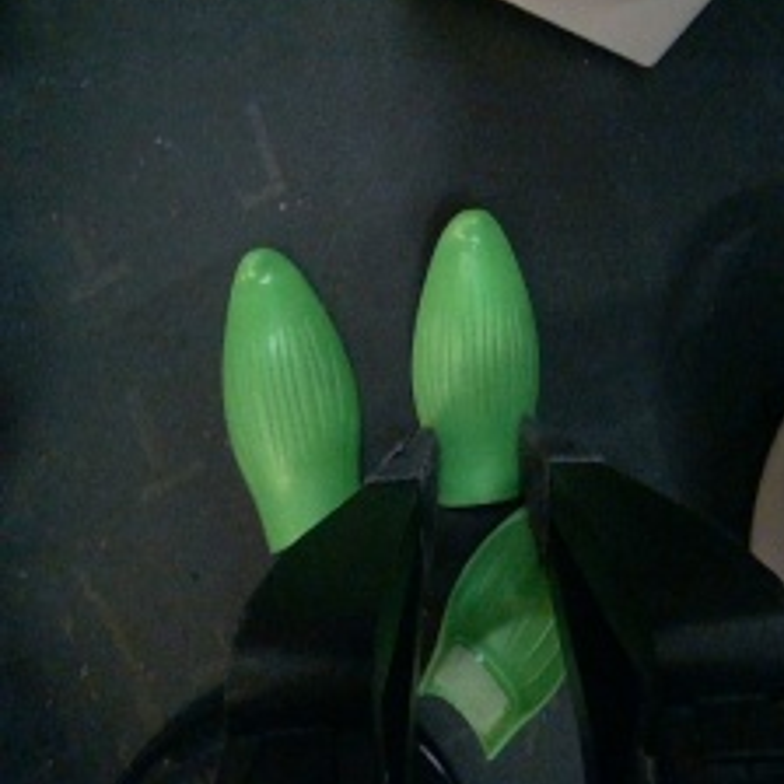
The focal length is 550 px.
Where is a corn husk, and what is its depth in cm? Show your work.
Pixel: (481, 341)
Edge pixels: (414, 358), (537, 358)
Size in the image = 537 − 414 = 123 px
True size ≈ 3.0 cm
Distance = focal length × true size / size in the image = 550 × 3.0 / 123 = 13.4 cm
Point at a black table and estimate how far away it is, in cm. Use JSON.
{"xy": [145, 124], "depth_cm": 13.8}
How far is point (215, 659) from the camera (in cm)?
14.2
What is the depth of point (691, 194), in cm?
15.1
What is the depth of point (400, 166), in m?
0.144
